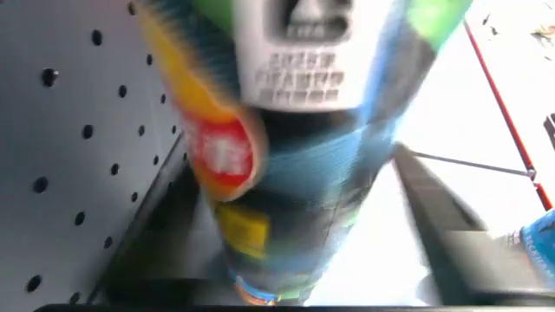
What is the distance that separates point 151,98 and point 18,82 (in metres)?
0.062

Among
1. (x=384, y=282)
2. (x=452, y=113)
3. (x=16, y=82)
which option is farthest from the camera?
(x=452, y=113)

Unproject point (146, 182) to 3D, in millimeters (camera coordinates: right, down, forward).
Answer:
(-68, 13, 148)

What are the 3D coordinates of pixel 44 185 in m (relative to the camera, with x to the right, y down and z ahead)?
(-0.077, 0.009, 0.094)

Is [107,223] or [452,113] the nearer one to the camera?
[107,223]

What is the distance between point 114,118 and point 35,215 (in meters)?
0.045

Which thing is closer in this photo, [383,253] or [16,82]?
[16,82]

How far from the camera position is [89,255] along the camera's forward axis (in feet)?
0.389

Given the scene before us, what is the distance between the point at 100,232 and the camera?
0.402ft

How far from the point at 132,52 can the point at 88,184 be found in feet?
0.190

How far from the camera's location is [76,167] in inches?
4.15

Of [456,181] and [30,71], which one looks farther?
[456,181]

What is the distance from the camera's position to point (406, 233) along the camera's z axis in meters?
0.208

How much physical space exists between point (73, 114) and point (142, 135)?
0.041 meters

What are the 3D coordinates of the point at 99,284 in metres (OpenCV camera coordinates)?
(-0.080, 0.057, 0.128)

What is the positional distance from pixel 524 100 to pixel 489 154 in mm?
113

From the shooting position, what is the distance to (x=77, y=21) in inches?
3.74

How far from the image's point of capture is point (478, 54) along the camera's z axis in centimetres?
36.7

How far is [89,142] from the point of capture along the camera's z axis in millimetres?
109

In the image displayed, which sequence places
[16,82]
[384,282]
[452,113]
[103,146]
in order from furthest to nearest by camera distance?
[452,113] > [384,282] > [103,146] > [16,82]

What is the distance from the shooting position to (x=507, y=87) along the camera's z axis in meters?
0.325

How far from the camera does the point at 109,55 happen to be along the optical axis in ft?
0.363
